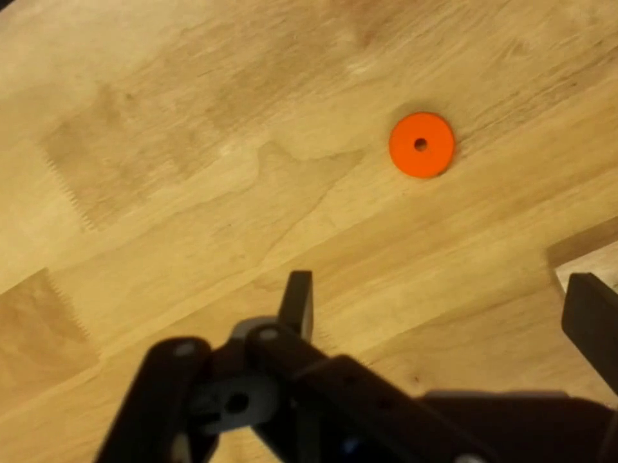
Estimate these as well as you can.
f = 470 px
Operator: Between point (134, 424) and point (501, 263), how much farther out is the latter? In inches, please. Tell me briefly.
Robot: Something like 7.5 inches.
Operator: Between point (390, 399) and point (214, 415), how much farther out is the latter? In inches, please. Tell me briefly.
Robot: Something like 1.1 inches.
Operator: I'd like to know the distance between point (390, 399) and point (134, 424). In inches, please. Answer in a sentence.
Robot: I get 1.8 inches.
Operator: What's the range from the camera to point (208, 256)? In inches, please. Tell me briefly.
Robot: Approximately 12.5 inches.
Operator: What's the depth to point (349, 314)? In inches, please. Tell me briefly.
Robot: 12.0 inches, roughly.
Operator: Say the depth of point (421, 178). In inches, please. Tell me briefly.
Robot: Approximately 11.0 inches.
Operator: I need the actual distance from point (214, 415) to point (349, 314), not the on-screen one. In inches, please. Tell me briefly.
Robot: Estimated: 7.8 inches.
